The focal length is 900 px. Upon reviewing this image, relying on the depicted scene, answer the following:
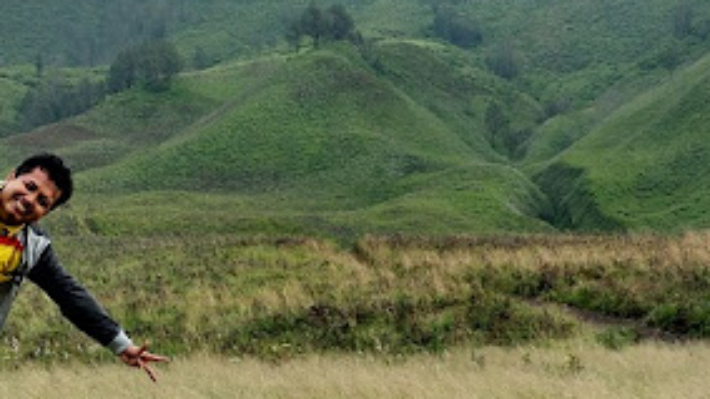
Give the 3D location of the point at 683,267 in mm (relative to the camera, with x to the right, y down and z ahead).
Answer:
(6489, 1339, 17282)

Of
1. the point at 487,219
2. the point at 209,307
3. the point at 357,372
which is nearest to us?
the point at 357,372

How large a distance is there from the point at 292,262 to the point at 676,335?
12.9m

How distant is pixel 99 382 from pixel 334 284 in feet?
35.2

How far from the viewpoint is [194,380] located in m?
8.88

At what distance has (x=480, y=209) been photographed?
64585 millimetres

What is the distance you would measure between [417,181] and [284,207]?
1183 cm

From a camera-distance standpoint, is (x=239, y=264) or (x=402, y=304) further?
(x=239, y=264)

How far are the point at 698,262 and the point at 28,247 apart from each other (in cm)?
1516

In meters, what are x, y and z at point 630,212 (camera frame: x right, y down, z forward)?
(20.98, 0.97, 67.00)

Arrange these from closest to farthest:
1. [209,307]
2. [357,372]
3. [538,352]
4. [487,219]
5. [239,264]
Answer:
[357,372] < [538,352] < [209,307] < [239,264] < [487,219]

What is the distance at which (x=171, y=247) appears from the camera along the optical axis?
33.2 m

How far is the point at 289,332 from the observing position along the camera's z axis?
46.8 ft

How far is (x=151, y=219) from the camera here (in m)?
59.2

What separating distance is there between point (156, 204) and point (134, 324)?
55732 mm

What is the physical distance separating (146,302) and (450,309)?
664 centimetres

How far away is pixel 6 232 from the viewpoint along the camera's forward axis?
5.04 meters

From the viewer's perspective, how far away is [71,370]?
10170mm

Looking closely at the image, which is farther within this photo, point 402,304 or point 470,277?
point 470,277

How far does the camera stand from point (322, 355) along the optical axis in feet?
39.0

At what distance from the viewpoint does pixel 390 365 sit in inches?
406

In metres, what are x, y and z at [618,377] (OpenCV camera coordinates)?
(2.77, 1.88, 9.23)
